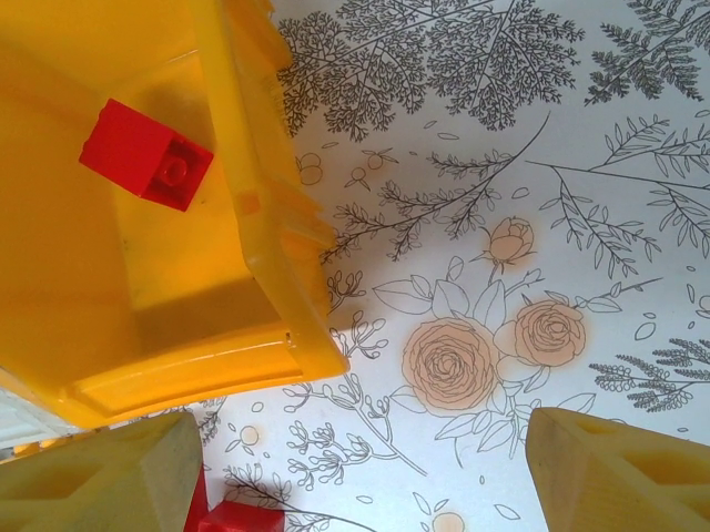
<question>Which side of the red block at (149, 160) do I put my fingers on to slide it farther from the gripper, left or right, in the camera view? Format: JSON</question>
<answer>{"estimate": "right"}</answer>
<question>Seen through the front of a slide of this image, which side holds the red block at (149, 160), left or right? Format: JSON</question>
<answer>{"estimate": "left"}</answer>
